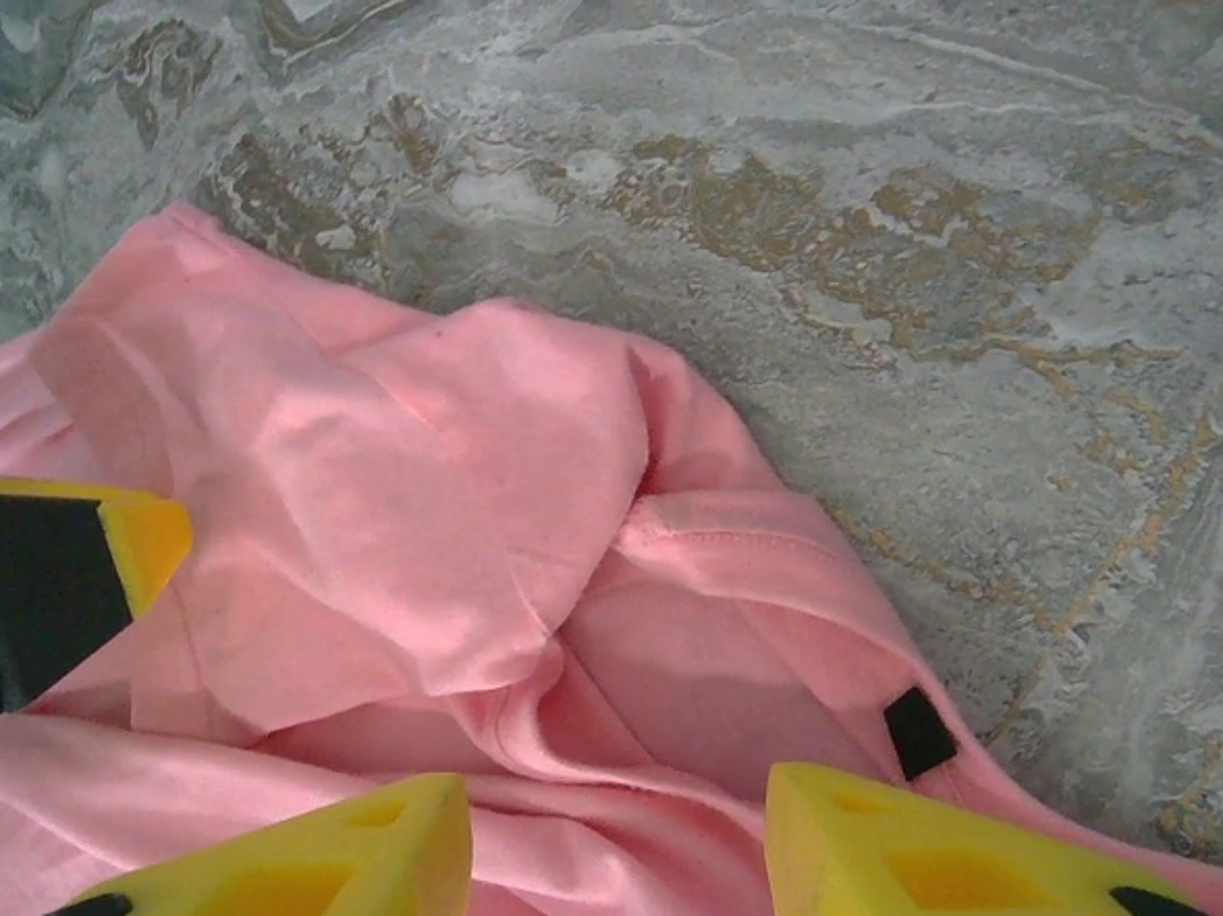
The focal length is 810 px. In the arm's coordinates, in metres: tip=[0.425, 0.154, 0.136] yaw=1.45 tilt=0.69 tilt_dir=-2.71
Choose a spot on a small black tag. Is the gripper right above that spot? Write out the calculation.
Small black tag: pixel (918, 732)
Going straight down, the gripper lands at: (800, 697)
Error right in the picture ≈ 0.028 m
Error up in the picture ≈ -0.005 m
Picture right, in the arm's axes = (cos(yaw), sin(yaw)) = (cos(1.45), sin(1.45)) = (0.121, 0.993)
Picture up, in the arm's axes = (-sin(yaw), cos(yaw)) = (-0.993, 0.121)
Move = error right × picture right + error up × picture up = 0.028 × (0.121, 0.993) + (-0.005) × (-0.993, 0.121) = (0.008, 0.027) m
Target = tip + move = (0.425, 0.154) + (0.008, 0.027) = (0.433, 0.181) m
Distance to move = √(0.008² + 0.027²) = 0.028 m
Lined up (within 0.02 m)? 0.028 ≥ 0.02, so no
